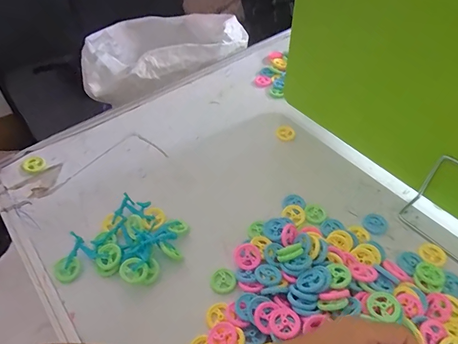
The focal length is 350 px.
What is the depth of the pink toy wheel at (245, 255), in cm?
40.1
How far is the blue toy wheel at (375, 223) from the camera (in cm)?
44.3
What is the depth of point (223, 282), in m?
0.393
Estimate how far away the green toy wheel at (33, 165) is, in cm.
53.0
